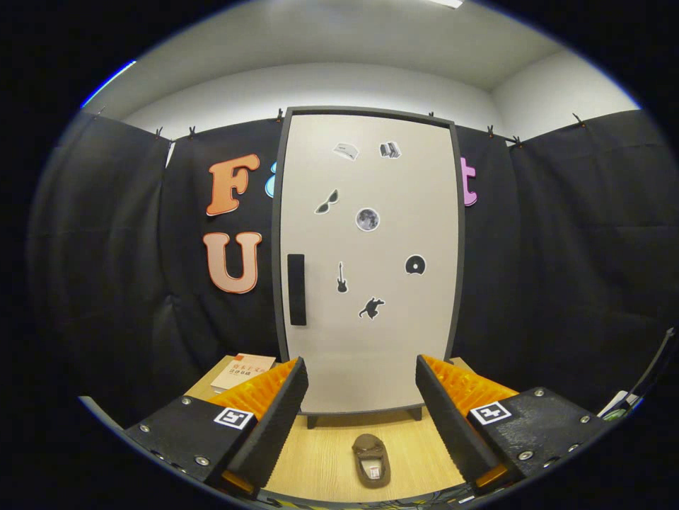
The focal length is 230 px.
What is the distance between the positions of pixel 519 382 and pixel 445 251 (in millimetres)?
1104

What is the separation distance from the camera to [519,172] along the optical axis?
850 mm

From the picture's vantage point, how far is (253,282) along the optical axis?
92.6cm

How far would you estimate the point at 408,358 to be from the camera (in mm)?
353

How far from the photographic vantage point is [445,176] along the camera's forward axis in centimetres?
35.3

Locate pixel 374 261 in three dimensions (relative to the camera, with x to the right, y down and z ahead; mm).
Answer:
(53, 10, 347)

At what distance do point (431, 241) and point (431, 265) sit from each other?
1.77 inches

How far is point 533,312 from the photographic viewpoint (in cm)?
77.0

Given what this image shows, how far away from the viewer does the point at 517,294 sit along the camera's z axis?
85.6cm

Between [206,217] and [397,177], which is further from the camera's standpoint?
[206,217]

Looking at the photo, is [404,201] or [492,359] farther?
[492,359]

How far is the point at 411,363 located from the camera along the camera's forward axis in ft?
1.159

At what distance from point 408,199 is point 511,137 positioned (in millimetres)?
1273

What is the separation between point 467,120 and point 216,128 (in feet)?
4.625

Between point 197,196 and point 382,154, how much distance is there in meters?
0.969

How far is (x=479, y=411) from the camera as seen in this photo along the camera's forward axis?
0.191 ft

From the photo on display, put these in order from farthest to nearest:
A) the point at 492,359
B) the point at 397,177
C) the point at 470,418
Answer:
the point at 492,359 → the point at 397,177 → the point at 470,418

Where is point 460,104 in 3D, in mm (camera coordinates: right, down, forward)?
(697, -1067, 972)

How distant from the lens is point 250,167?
36.97 inches

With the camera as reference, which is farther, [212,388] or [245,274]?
[245,274]

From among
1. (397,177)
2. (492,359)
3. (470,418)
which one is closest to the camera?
(470,418)

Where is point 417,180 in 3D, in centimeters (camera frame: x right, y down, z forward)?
(12.6, -14.2, 35.0)

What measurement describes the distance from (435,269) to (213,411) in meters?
0.362
